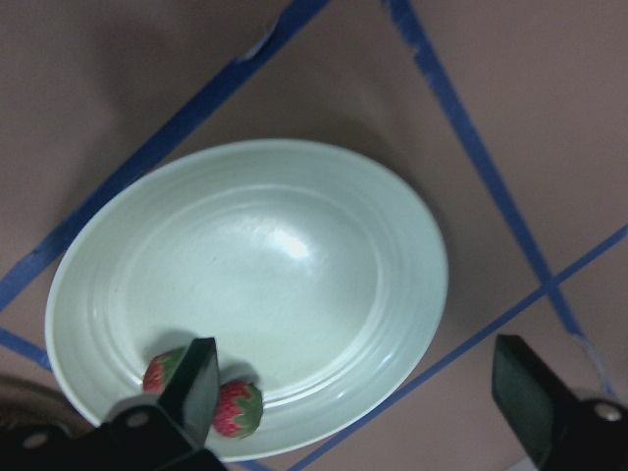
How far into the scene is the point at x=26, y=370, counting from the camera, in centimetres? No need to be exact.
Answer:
24 cm
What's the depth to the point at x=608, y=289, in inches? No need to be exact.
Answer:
13 in
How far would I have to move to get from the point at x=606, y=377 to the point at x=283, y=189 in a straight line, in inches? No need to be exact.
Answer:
14 in
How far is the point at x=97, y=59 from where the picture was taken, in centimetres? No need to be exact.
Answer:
17 cm
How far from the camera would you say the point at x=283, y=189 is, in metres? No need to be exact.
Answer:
0.21 m
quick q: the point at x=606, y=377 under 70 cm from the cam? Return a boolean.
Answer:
True
